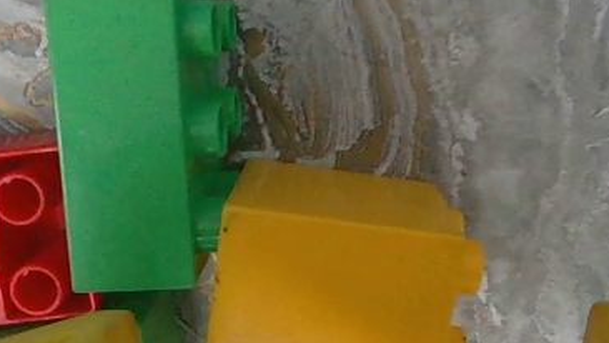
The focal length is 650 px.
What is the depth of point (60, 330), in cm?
8.3
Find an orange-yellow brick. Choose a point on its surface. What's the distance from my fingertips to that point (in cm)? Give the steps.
Where the fingertips would meet: at (364, 340), depth ≈ 9.3 cm
Orange-yellow brick: at (330, 293), depth ≈ 10.2 cm
Ahead = object depth − fingertip depth = 10.2 − 9.3 = 0.9 cm
Right of the fingertips ≈ -0.5 cm
Down from the fingertips ≈ -0.4 cm
Distance = √(ahead² + right² + down²) = √(0.9² + (-0.5)² + (-0.4)²) = 1.1 cm
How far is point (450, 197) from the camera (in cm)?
13.3
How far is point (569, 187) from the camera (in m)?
0.134
